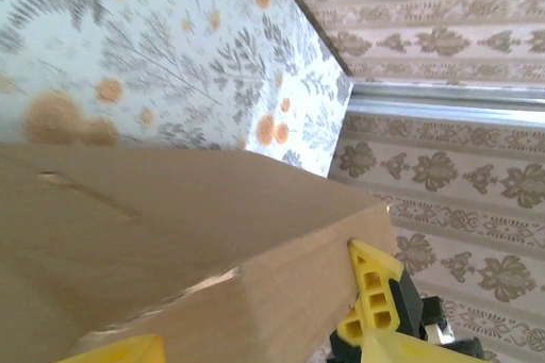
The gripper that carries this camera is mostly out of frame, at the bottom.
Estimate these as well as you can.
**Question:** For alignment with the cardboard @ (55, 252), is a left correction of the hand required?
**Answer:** Yes

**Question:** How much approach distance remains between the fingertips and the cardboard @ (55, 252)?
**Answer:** 47 mm more.

